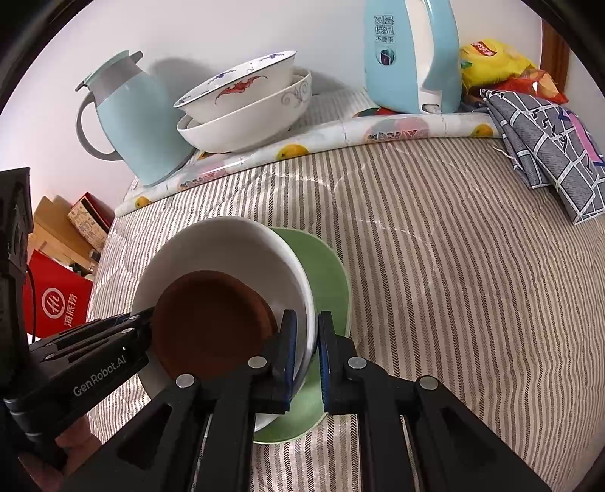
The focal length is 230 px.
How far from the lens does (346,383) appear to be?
7.2 cm

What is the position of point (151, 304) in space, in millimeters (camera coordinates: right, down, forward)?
(-106, 32, 130)

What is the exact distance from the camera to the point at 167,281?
13.7 centimetres

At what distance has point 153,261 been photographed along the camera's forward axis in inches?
5.09

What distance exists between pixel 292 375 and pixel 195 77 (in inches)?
18.39

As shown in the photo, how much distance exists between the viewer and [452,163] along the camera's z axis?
0.207m

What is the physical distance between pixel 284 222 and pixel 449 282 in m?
0.156

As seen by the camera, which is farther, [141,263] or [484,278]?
[141,263]

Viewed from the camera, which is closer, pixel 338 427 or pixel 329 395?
pixel 329 395

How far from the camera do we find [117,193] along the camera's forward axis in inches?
19.13

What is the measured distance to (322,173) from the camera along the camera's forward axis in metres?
0.238

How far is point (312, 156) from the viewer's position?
0.254 metres

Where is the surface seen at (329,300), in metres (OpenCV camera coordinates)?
(0.014, 0.027, 0.146)

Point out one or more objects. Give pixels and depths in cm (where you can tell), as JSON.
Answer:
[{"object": "brown bowl", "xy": [212, 314], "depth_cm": 12.2}, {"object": "grey checked cloth", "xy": [548, 144]}]

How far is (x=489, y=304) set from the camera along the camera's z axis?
0.140 metres

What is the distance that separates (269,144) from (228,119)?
6.5 centimetres

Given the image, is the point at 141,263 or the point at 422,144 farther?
the point at 141,263

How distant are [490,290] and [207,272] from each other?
0.670ft
